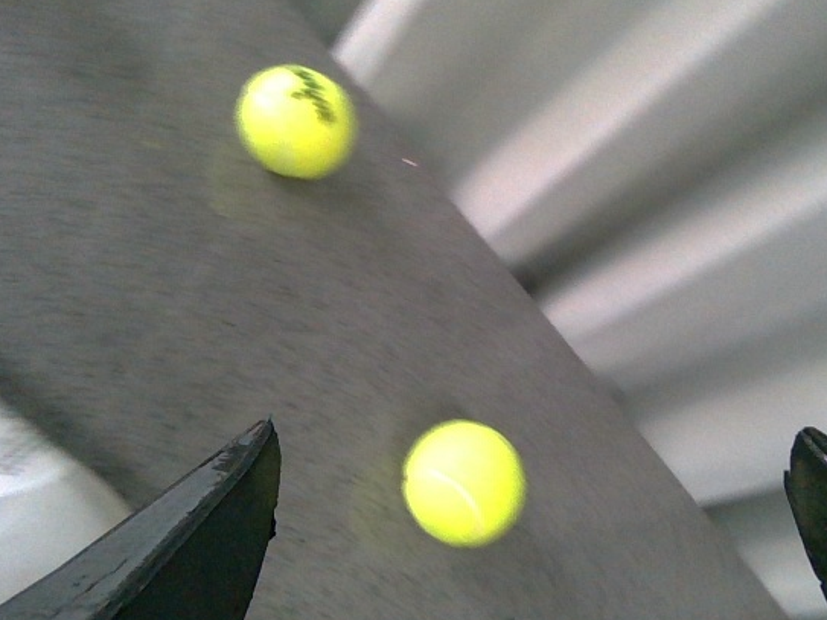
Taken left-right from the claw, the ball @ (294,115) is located 12 centimeters to the left.
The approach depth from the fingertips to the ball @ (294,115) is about 29 centimeters.
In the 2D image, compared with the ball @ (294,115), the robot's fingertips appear lower.
